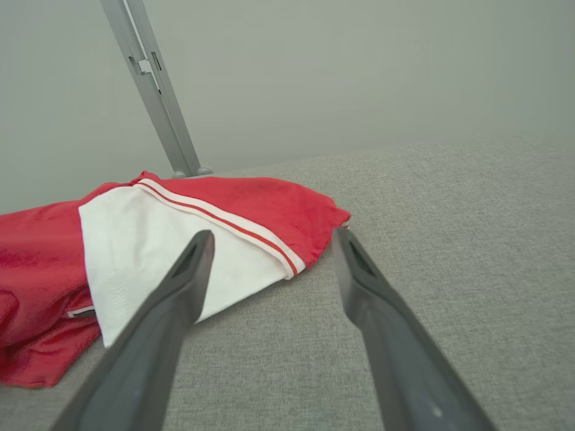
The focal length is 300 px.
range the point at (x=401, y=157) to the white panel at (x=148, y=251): 298 millimetres
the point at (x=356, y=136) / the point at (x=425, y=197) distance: 422 millimetres
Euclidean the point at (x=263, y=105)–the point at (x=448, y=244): 504 millimetres
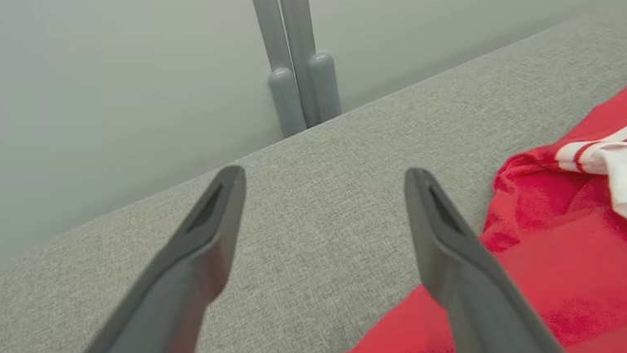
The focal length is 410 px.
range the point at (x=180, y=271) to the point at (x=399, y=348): 105 millimetres
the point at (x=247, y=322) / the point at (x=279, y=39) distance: 425 millimetres
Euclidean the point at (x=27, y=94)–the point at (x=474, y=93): 485 millimetres
